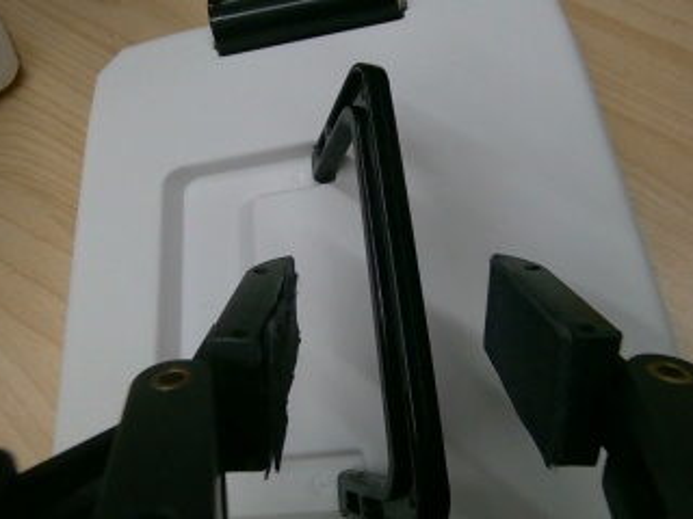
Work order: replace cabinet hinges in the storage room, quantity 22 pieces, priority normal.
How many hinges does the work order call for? The work order calls for 22 pieces.
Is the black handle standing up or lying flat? The black handle is standing up from the white surface.
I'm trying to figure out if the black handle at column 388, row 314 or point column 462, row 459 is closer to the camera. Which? black handle at column 388, row 314
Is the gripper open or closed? It is open.
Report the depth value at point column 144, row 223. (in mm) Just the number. 156
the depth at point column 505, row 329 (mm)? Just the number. 88
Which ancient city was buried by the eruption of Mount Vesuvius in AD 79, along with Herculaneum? Pompeii was buried along with Herculaneum.
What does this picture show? A gripper's two dark fingers are on either side of a black handle on a white plastic surface, with light wood underneath.
